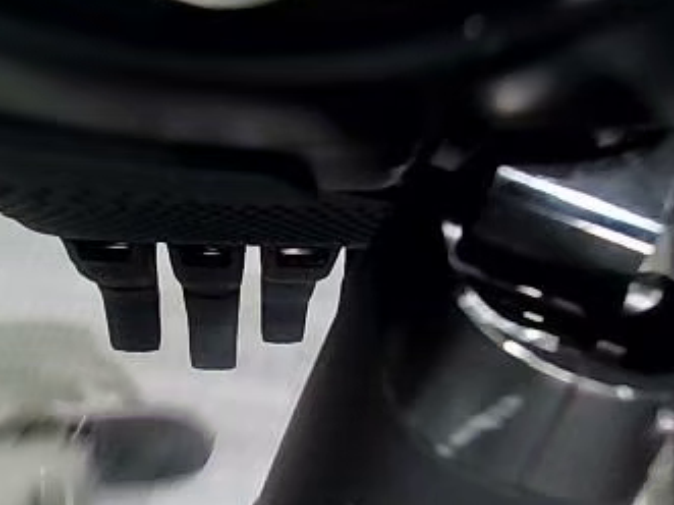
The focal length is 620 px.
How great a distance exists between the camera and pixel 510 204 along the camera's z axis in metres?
0.06

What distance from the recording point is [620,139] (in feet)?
0.20

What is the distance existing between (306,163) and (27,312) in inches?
20.05

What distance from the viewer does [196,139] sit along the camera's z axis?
0.205 feet

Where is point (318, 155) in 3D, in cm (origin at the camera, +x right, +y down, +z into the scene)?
(-0.2, -1.0, 6.5)

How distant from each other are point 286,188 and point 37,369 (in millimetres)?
499

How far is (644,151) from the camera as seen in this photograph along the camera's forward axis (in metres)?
0.06

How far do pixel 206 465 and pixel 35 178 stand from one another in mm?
504

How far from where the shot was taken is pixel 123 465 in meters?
0.50

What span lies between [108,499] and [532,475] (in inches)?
20.12

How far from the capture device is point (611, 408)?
0.06 metres

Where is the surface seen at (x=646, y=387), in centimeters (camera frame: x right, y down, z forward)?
(2.8, 1.3, 5.8)

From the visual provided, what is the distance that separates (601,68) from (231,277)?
95mm

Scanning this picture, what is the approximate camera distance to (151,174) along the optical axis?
6.6 cm

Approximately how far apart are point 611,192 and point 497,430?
2.4cm

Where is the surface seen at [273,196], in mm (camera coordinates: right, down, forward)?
(-7, -6, 72)

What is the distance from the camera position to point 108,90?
5.7cm

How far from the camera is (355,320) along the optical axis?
0.07 metres
